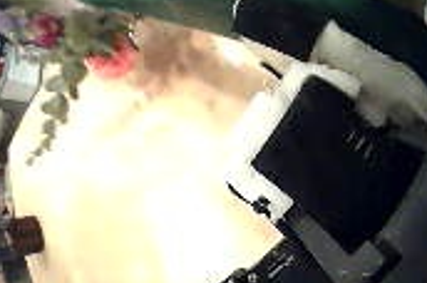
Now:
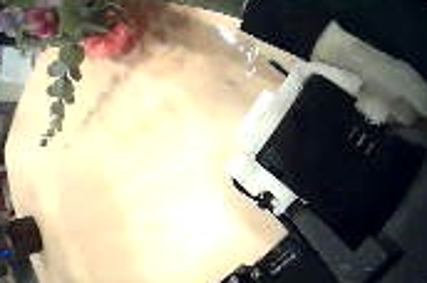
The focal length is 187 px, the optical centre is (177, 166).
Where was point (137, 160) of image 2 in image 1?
[156, 168]
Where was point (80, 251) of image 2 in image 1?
[85, 253]
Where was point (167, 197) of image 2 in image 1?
[183, 203]
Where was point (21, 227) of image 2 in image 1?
[21, 226]
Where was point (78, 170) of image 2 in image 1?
[92, 174]
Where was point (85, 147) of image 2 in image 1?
[102, 153]
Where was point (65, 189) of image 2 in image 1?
[76, 192]
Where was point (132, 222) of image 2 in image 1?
[146, 225]
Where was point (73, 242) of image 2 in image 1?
[78, 243]
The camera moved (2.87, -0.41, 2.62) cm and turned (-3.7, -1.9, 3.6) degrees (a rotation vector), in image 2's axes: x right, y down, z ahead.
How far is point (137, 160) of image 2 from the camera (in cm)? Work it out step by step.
Match in image 1: (156, 168)
Lens distortion: small
With the camera's turn undone = (156, 168) rotated by (3.7, 1.9, -3.6) degrees = (162, 157)
Disparity in x = 162 − 137 = 25 px
Pixels from centre = 162 − 177 = -15 px
Depth = (focal length × move right − pixels from centre × move ahead) / disparity = (187 × 2.87 − (-15) × 2.62) / 25 = (536.69 − (-39.3)) / 25 = 575.99 / 25 = 23.0 cm
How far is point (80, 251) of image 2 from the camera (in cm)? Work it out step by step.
Match in image 1: (85, 253)
Lens distortion: too large to triangulate
Depth ≈ 33.0 cm
